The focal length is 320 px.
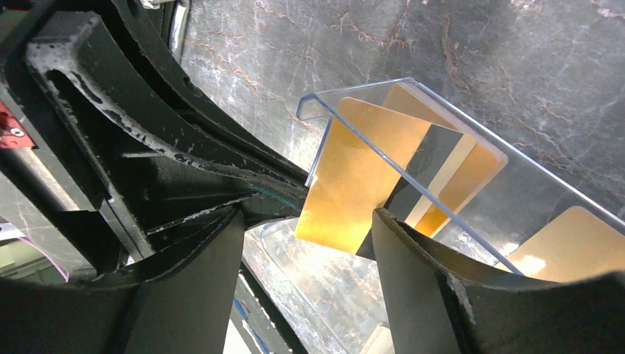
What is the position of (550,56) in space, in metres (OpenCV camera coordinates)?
(0.081, -0.041, 0.106)

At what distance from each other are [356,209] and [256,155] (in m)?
0.052

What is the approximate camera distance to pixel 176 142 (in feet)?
0.333

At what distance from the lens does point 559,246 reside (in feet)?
0.394

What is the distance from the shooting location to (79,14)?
80mm

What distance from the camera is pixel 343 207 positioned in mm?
148

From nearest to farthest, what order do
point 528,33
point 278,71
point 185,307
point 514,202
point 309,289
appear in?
point 185,307
point 528,33
point 514,202
point 278,71
point 309,289

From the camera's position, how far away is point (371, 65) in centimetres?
15.8

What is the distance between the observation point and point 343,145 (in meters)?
0.128

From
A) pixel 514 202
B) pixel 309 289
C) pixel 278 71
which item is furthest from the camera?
pixel 309 289

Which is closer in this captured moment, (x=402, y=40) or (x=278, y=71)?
(x=402, y=40)

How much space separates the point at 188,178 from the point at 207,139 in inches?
0.81

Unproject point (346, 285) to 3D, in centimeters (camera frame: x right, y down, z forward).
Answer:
(2.6, 7.9, 23.3)

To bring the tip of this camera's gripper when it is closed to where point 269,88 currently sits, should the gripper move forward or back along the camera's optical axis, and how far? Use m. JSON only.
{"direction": "forward", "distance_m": 0.075}

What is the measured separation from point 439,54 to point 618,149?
69 millimetres

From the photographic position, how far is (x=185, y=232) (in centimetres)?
14.3

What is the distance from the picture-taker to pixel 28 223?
93 mm

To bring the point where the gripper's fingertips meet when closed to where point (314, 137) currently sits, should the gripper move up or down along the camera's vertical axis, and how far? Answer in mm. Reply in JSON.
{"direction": "up", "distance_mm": 44}

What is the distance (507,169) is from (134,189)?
0.144 meters

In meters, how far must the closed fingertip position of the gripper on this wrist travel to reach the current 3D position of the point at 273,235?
0.148

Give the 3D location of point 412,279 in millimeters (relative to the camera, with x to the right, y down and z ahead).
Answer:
(29, 29, 92)

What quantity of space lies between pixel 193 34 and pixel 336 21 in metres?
0.169

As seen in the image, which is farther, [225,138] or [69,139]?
[225,138]

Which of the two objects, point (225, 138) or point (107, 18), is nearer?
point (107, 18)

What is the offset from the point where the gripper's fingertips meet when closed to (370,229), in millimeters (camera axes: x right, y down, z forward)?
(30, 7, 3)

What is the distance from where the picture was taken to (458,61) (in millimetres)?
128

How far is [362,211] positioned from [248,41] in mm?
152
